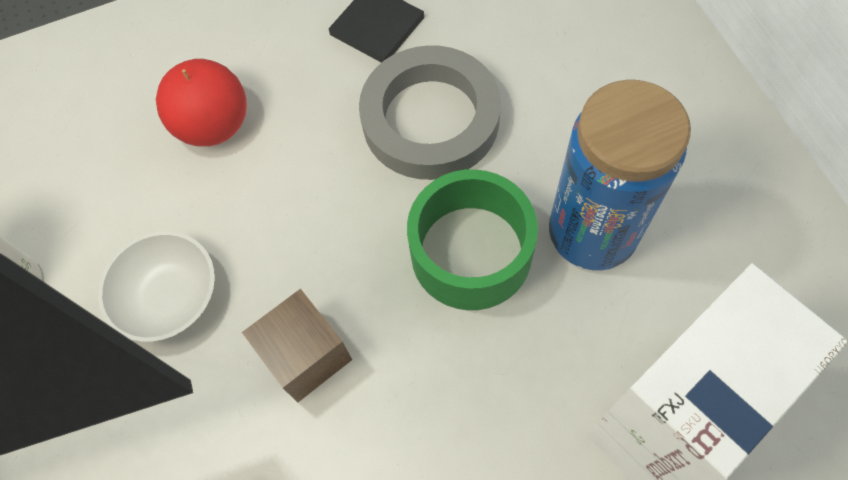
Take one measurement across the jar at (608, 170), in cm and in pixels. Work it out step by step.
Real size: about 6.6 cm
Edge pixels: (568, 148), (662, 200)
Size in the image = sqrt((662 - 568)^2 + (200 - 148)^2) = 107 px
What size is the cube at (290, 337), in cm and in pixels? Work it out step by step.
Real size: about 6.3 cm
Edge pixels: (270, 311), (324, 380)
Size in the image = sqrt((324 - 270)^2 + (380 - 311)^2) = 88 px
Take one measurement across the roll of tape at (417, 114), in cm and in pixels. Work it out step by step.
Real size: about 11.2 cm
Edge pixels: (363, 128), (499, 94)
Size in the image = sqrt((499 - 363)^2 + (128 - 94)^2) = 140 px
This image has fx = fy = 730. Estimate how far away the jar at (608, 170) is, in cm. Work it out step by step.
Depth = focal length * real size / size in the image = 730 * 6.6 / 107 = 45.0 cm
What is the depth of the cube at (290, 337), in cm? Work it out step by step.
Depth = focal length * real size / size in the image = 730 * 6.3 / 88 = 52.3 cm
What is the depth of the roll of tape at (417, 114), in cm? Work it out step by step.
Depth = focal length * real size / size in the image = 730 * 11.2 / 140 = 58.4 cm
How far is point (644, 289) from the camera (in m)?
0.541
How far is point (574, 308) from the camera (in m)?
0.538
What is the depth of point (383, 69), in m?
0.602
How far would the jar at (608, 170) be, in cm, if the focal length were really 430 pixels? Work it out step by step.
Depth = focal length * real size / size in the image = 430 * 6.6 / 107 = 26.5 cm
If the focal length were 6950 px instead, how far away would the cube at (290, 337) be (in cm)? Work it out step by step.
Depth = focal length * real size / size in the image = 6950 * 6.3 / 88 = 497.6 cm
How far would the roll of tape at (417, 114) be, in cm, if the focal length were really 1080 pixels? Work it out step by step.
Depth = focal length * real size / size in the image = 1080 * 11.2 / 140 = 86.4 cm
